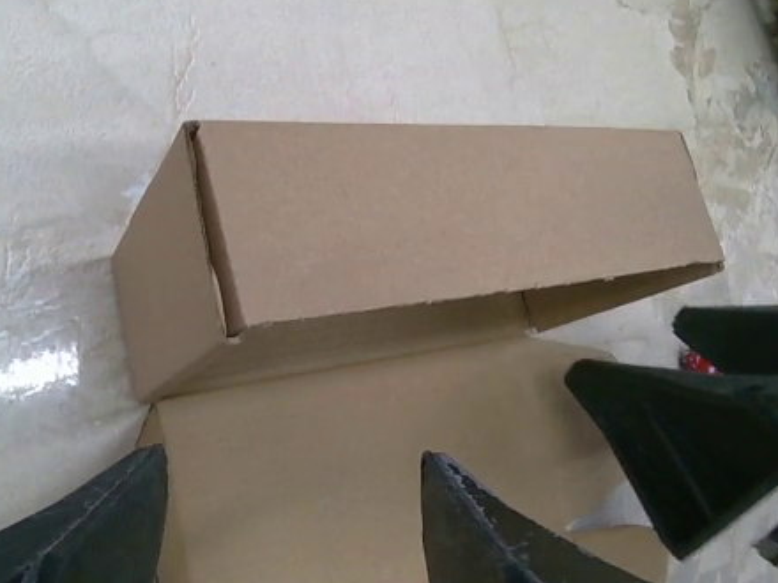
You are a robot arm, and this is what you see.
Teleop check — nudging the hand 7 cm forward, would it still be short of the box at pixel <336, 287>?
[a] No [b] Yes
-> [a] No
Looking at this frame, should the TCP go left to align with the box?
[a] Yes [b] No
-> [b] No
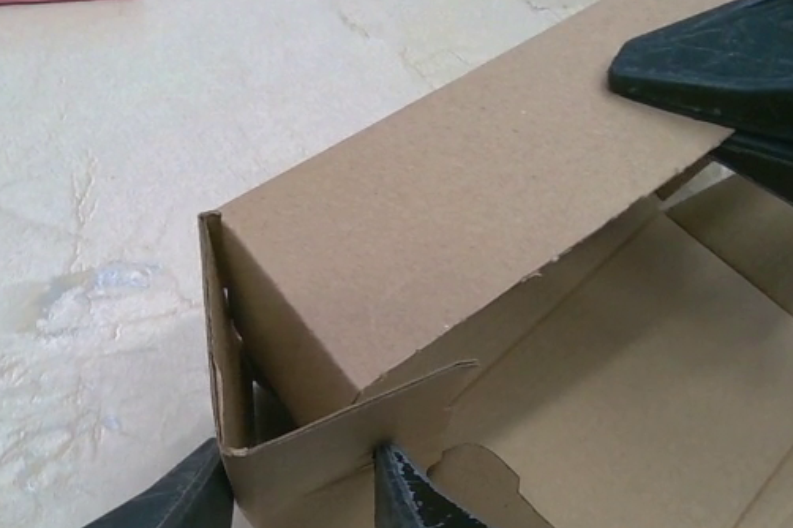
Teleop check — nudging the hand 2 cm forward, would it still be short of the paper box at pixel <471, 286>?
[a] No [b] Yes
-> [a] No
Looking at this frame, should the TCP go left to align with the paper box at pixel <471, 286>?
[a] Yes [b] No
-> [b] No
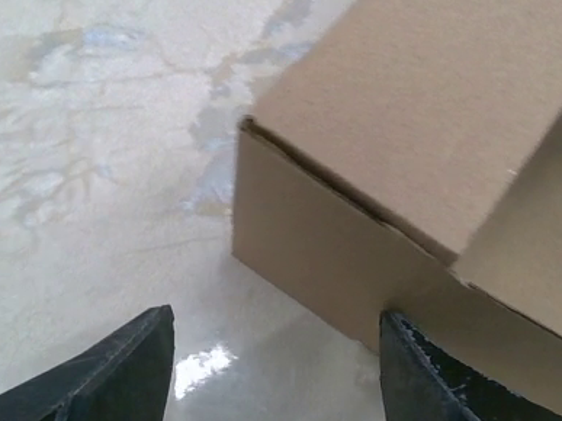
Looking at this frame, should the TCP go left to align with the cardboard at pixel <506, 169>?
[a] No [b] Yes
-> [a] No
